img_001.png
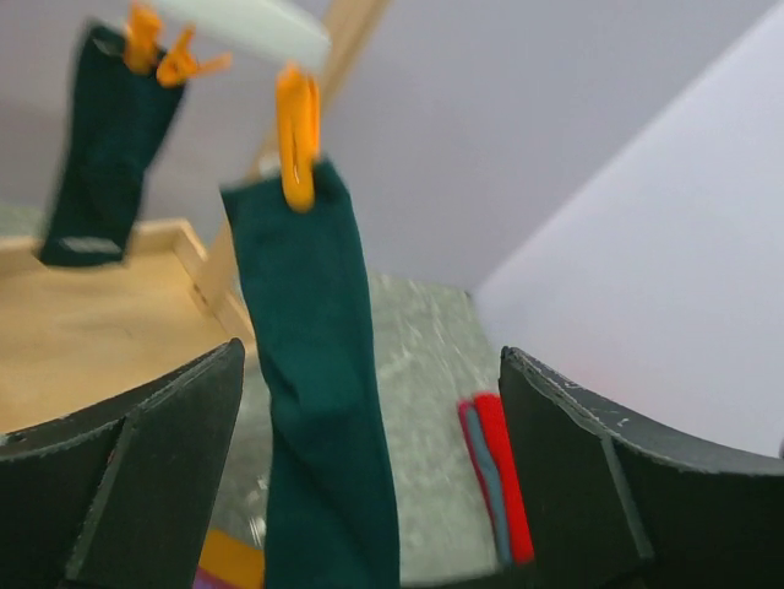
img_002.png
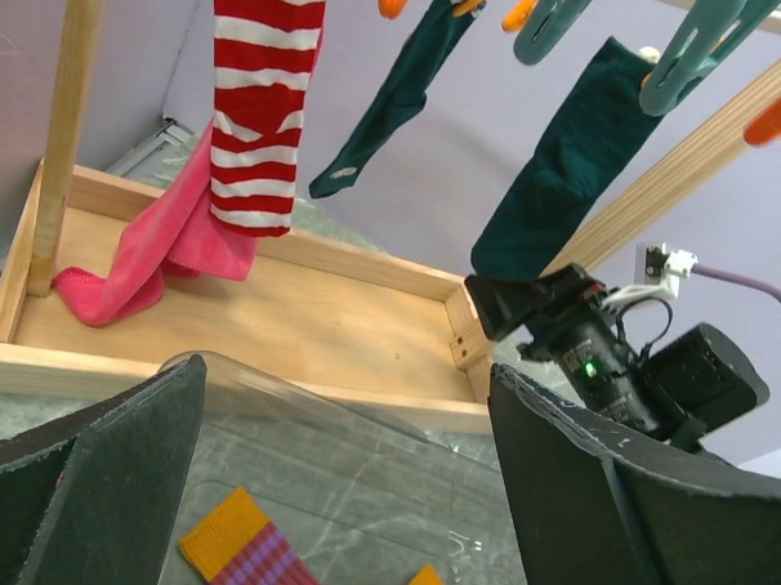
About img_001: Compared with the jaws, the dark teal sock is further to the left in the image.
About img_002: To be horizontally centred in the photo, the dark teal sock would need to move left.
